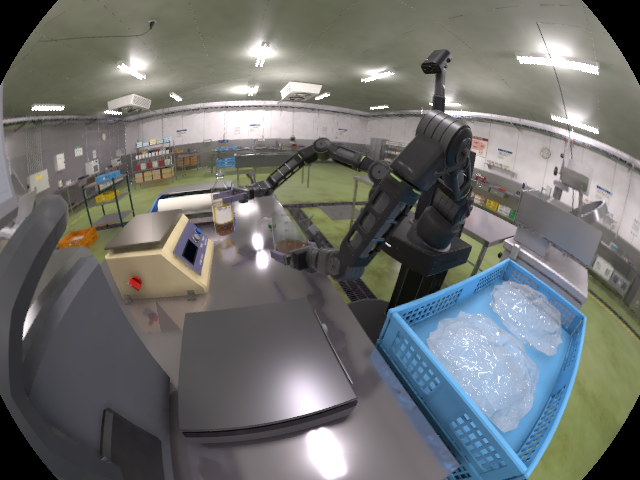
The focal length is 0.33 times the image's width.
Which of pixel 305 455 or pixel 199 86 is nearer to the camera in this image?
pixel 305 455

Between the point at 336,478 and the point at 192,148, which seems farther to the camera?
the point at 192,148

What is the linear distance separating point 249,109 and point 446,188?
399.63 inches

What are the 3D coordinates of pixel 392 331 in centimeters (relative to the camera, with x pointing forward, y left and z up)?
(40.4, -15.2, -19.2)

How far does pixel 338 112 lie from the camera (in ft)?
30.114

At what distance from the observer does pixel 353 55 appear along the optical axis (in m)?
2.998

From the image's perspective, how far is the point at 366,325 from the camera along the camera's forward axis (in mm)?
1163

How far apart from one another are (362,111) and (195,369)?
12.159m

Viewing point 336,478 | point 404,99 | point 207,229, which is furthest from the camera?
point 404,99

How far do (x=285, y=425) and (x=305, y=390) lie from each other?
65 mm

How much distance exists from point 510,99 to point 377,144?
6.842 m

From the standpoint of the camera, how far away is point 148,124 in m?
6.474

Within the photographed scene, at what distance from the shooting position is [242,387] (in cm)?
25.5

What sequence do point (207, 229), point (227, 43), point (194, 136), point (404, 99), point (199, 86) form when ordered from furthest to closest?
1. point (194, 136)
2. point (404, 99)
3. point (199, 86)
4. point (227, 43)
5. point (207, 229)

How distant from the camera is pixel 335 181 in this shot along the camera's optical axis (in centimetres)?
620.9

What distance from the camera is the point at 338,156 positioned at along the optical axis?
91.4 cm

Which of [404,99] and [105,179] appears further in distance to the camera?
[404,99]

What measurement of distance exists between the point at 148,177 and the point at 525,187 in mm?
11172

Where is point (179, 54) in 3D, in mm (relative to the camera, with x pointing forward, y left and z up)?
(2245, 2577, 3402)

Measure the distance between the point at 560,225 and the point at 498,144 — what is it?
6.211 m

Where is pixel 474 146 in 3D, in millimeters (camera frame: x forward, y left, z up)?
(5080, -4880, 2954)

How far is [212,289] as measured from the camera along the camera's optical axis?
556 mm

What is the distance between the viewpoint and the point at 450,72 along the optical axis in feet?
8.801
